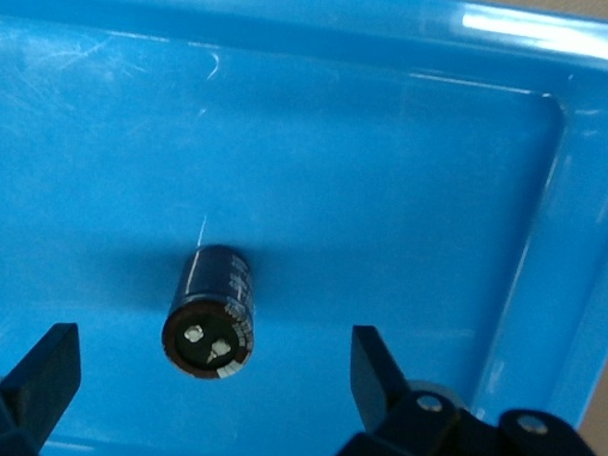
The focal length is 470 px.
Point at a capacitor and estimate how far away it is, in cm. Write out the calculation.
Pixel: (207, 309)
Opposite edges: (170, 311), (253, 311)
Size in pixels = 253 - 170 = 83 px
Real size: about 2.7 cm
Depth = focal length * real size / size in pixels = 470 * 2.7 / 83 = 15.3 cm
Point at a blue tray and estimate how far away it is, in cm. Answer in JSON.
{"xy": [38, 125], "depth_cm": 17.8}
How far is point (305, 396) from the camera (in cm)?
21.3
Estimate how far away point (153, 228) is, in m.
0.190
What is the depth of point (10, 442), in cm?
8.4
